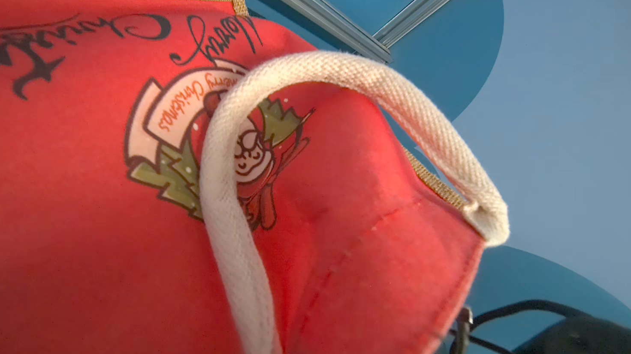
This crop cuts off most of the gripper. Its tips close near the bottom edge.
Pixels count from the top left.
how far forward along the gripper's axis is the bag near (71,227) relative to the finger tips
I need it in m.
That'd be 0.010 m.
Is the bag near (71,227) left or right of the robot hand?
Should be left.
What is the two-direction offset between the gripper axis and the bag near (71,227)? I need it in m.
Move 0.062 m left and 0.040 m up.
